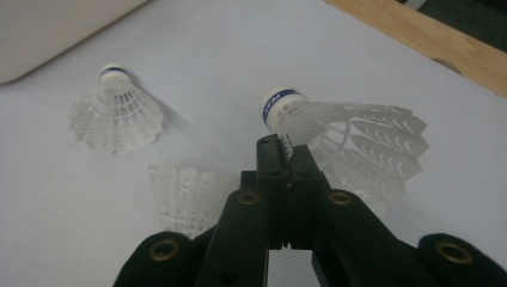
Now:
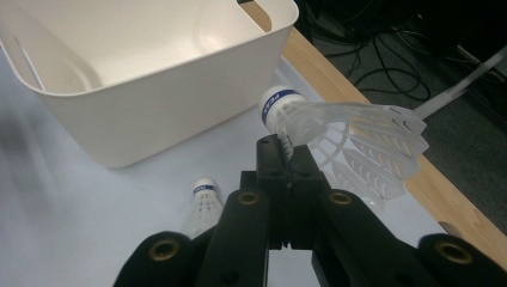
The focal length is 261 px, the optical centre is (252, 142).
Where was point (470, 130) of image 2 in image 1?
[461, 18]
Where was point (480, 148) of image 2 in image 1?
[475, 34]
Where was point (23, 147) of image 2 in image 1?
out of view
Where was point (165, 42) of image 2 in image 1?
out of view
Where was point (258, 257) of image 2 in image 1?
on the gripper
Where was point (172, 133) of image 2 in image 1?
[51, 17]
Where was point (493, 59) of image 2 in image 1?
out of view
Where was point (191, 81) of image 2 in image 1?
out of view
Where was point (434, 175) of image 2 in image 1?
[411, 15]
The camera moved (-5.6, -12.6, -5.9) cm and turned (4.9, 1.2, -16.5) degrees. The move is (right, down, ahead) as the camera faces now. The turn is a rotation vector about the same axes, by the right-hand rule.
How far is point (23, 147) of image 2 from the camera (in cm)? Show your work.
Same point in image 1: out of view, so can't triangulate
Depth by eye ≈ 29.6 cm
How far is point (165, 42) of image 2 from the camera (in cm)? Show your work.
Same point in image 1: out of view, so can't triangulate
Depth by eye ≈ 39.9 cm
